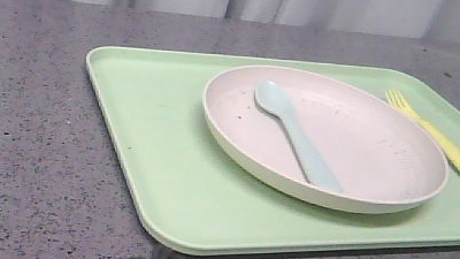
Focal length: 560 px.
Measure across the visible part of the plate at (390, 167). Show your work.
Actual size ≈ 19.0 cm
Edges: (203, 93), (441, 189)
Apparent size = √((441 − 203)² + (189 − 93)²) = 257 px
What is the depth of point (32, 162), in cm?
38.6
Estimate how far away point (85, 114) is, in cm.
45.0
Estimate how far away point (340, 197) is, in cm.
37.6
